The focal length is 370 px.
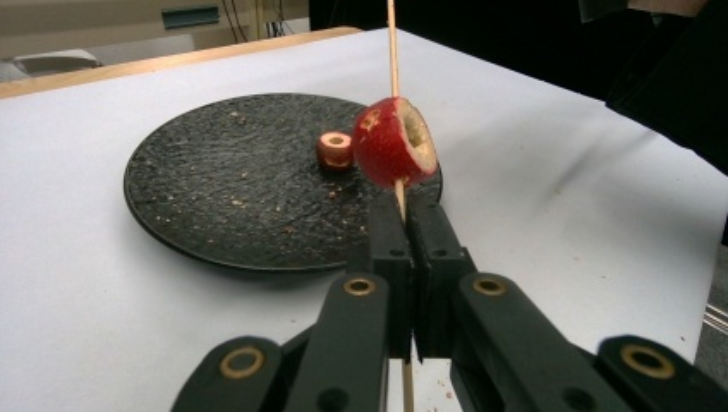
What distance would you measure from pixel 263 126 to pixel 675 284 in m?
0.311

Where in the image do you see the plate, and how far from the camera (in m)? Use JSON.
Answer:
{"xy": [213, 181], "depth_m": 0.248}

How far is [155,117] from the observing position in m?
0.326

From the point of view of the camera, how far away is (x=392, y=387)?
0.169 metres

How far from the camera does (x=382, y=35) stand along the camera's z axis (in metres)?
0.592

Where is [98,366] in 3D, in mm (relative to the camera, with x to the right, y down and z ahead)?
(-116, 70, 162)

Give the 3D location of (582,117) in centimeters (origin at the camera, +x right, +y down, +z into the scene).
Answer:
(24.8, -10.1, 42.0)

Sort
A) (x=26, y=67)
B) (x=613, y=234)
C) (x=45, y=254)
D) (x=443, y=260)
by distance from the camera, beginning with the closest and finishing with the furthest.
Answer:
(x=443, y=260)
(x=45, y=254)
(x=613, y=234)
(x=26, y=67)

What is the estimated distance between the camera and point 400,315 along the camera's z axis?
0.080 meters

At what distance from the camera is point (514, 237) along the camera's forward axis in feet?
0.834

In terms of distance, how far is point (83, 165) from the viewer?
10.47 inches

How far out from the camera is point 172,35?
49.58 inches

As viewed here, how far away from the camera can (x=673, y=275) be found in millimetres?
239

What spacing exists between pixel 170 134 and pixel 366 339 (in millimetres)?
264

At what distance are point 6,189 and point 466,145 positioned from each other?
0.346 metres

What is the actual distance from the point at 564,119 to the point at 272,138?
12.60 inches

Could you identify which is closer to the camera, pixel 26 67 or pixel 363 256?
pixel 363 256

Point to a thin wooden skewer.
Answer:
(394, 52)

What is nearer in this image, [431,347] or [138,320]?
[431,347]
